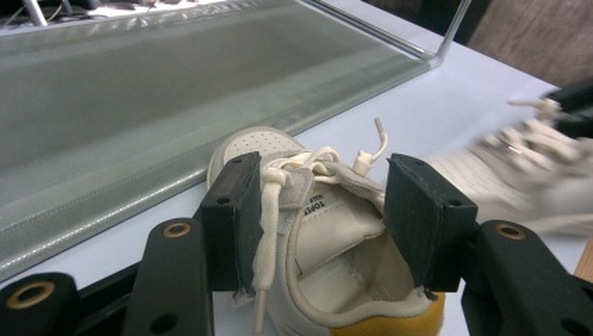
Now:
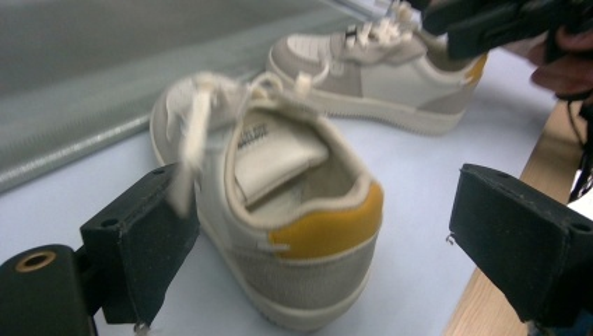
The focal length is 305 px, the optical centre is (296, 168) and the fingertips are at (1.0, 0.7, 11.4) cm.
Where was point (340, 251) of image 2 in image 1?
out of view
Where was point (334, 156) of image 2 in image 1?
[390, 233]
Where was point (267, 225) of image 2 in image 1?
[329, 321]
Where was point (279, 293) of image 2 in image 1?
out of view
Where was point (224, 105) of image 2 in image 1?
[290, 190]
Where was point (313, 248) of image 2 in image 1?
out of view
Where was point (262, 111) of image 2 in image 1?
[319, 183]
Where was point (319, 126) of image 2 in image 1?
[377, 203]
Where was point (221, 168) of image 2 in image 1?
[284, 254]
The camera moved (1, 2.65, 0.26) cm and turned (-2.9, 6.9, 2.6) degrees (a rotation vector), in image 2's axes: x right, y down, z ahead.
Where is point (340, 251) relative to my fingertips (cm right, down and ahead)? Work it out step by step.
In image 1: out of view, so can't triangulate
Depth: about 10.3 cm
Right of the camera = (x - centre x) * depth / focal length = (340 - 296) * 10.3 / 305 = 1.5 cm
Down from the camera = (y - centre y) * depth / focal length = (251 - 168) * 10.3 / 305 = 2.8 cm
From the fingertips = (right, down, depth) - fingertips = (1.5, 2.8, 10.3) - (1.0, 0.7, 11.4) = (0.5, 2.1, -1.1) cm
Between the fingers? maybe
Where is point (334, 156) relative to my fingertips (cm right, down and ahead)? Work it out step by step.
In image 1: (390, 233)
Lens distortion: small
Without the rotation = (390, 233) rotated by (2.9, -6.9, -2.6) degrees = (353, 212)
Shift in y = 212 - 156 = 56 px
Pixels from centre = 212 - 168 = 44 px
Depth = (focal length * move down - pixels from centre * move ahead) / shift = (305 * 2.65 - 44 * 0.26) / 56 = (808.25 - 11.44) / 56 = 796.81 / 56 = 14.2 cm
Right of the camera = (x - centre x) * depth / focal length = (334 - 296) * 14.2 / 305 = 1.8 cm
Down from the camera = (y - centre y) * depth / focal length = (156 - 168) * 14.2 / 305 = -0.6 cm
From the fingertips = (right, down, depth) - fingertips = (1.8, -0.6, 14.2) - (1.0, 0.7, 11.4) = (0.8, -1.3, 2.8) cm
Between the fingers? no
